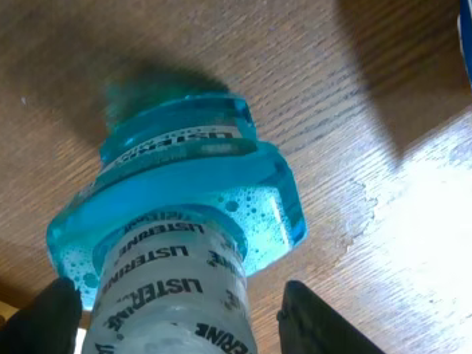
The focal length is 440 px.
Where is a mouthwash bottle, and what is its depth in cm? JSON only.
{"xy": [185, 217], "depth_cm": 10.4}
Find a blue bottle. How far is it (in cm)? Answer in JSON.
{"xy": [188, 161], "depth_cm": 11.5}
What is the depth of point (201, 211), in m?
0.111
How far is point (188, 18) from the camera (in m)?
0.226
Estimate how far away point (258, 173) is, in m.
0.111
